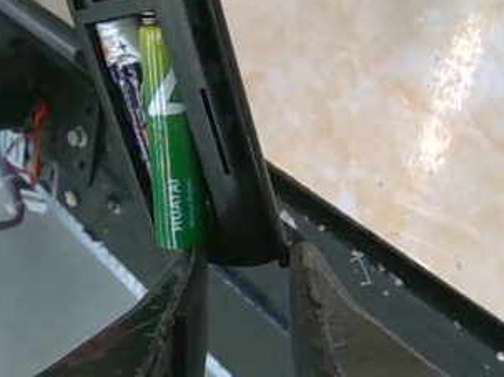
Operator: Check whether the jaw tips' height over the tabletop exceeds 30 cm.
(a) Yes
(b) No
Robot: b
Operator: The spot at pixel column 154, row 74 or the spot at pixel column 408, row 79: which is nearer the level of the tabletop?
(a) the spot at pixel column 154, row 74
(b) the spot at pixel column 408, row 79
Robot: b
